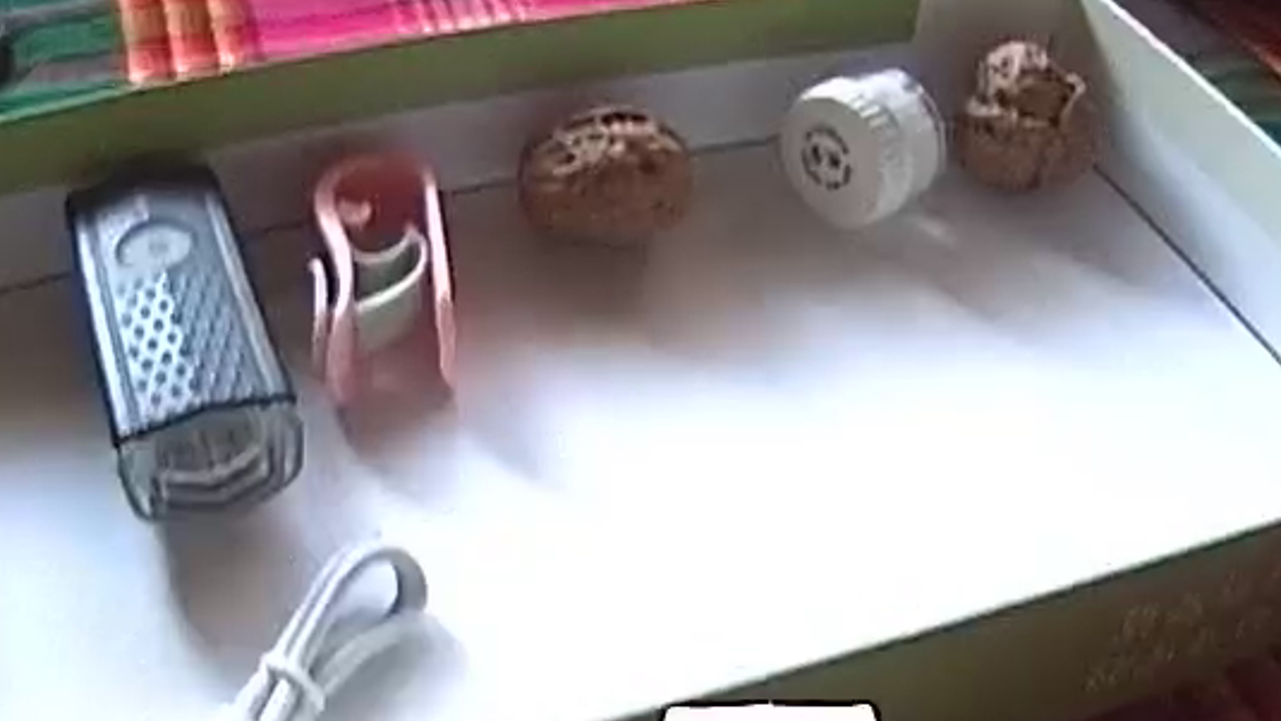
A person facing toward the camera: which side of the pink clip is the white cap near 858,147 on for them, left or right?
=> left
In image pixel coordinates, with x growing rightward, does the pink clip have a smaller x value than the white cap near 858,147?
=> yes
In pixel coordinates where y counts downward from the top row, which of the white cap near 858,147 or the pink clip has the smaller y value?
=> the white cap
To approach the shallow green-walled box near 1272,578, should a gripper at the image's centre head right or left in the picture?
=> right
Which side edge of the image is the shallow green-walled box near 1272,578 close to, right or left?
=> right
